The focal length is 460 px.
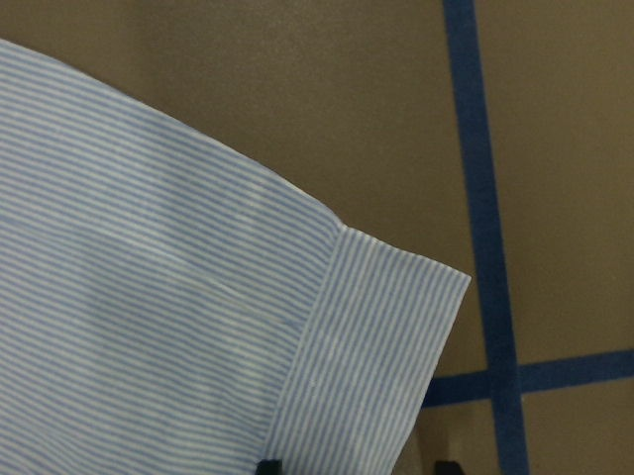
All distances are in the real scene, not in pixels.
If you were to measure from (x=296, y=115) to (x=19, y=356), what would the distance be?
0.116 m

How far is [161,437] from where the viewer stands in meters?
0.143

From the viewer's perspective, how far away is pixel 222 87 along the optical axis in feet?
0.475

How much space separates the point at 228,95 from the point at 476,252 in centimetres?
9.4

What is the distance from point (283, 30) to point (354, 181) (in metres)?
0.052

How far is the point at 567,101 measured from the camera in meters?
0.146

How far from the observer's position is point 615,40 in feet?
0.477

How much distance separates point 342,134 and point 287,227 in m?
0.034

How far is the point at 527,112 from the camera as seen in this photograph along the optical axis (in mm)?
146

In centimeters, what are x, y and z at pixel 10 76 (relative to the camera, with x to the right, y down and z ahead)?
(-9.7, -5.0, 14.3)

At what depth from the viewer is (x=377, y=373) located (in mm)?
145

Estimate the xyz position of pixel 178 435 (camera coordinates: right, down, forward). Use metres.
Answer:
(-0.044, 0.063, 0.144)

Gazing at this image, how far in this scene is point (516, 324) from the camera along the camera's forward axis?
0.490 ft

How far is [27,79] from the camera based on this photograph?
14.4 cm

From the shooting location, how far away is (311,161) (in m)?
0.146

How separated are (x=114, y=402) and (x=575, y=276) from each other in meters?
0.152

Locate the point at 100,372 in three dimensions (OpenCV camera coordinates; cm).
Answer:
(-6.8, 4.3, 14.3)

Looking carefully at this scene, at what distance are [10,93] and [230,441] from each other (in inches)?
5.13
